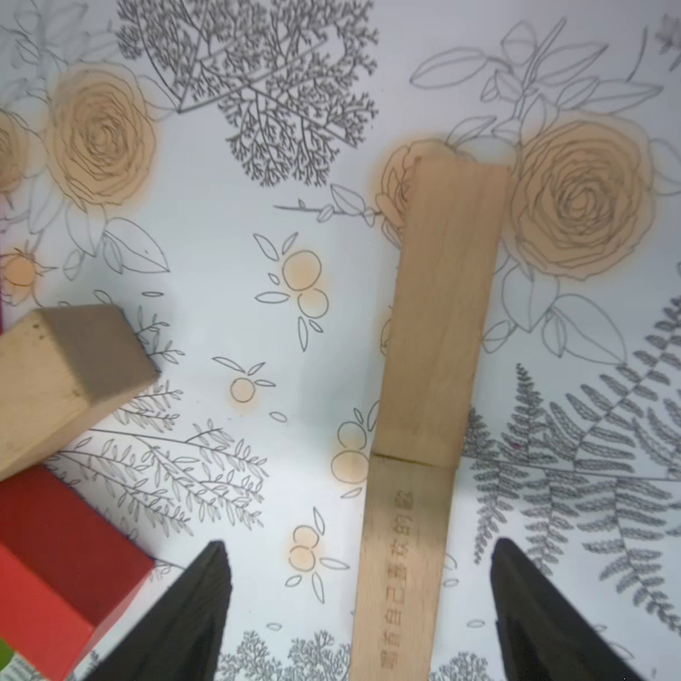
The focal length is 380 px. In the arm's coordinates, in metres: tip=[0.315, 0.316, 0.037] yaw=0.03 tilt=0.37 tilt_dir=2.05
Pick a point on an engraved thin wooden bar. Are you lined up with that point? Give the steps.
Engraved thin wooden bar: pixel (407, 560)
Spot straight below the gripper: (367, 518)
Offset right in the picture: about 0.013 m
Offset up in the picture: about -0.011 m
Picture right, in the arm's axes = (cos(yaw), sin(yaw)) = (cos(0.03), sin(0.03)) = (1.000, 0.030)
Picture up, in the arm's axes = (-sin(yaw), cos(yaw)) = (-0.030, 1.000)
Move = offset right * picture right + offset up * picture up = 0.013 * (1.000, 0.030) + (-0.011) * (-0.030, 1.000) = (0.013, -0.011) m
Target = tip + move = (0.315, 0.316) + (0.013, -0.011) = (0.328, 0.305) m
Length of the move = sqrt(0.013^2 + (-0.011)^2) = 0.017 m
Lined up (within 0.02 m)? 0.017 < 0.02, so yes
